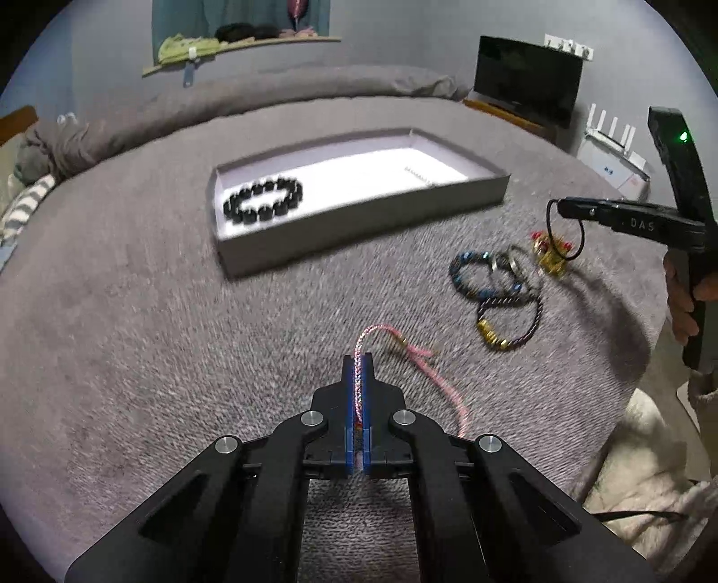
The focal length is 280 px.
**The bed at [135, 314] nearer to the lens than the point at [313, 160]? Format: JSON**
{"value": true}

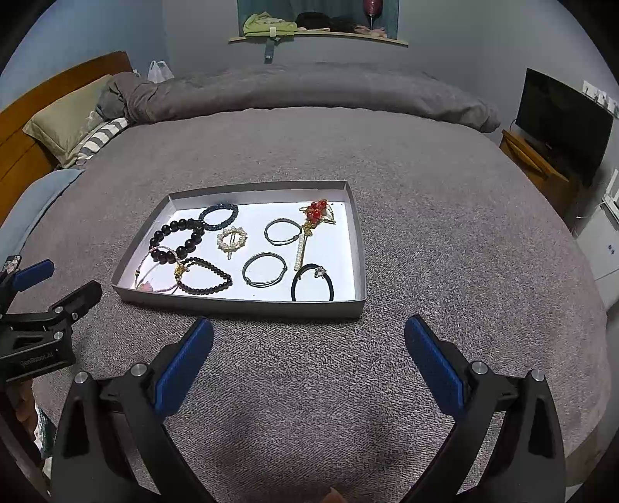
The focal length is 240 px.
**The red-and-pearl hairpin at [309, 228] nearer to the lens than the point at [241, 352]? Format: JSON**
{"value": false}

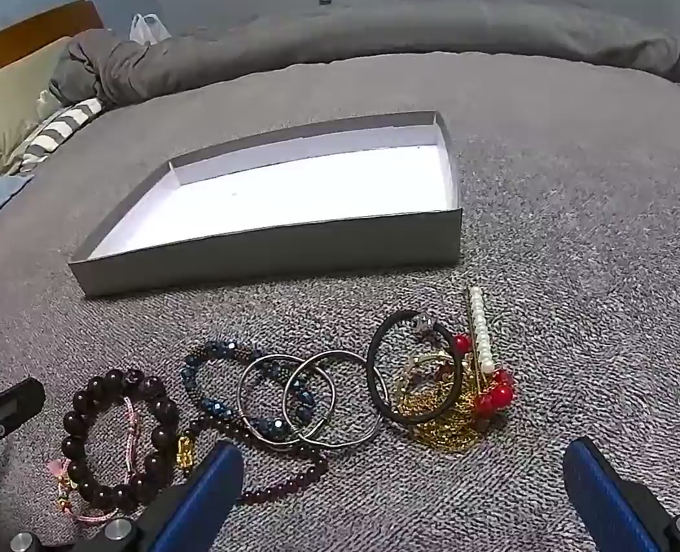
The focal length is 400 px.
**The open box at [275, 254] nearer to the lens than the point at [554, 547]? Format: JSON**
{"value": false}

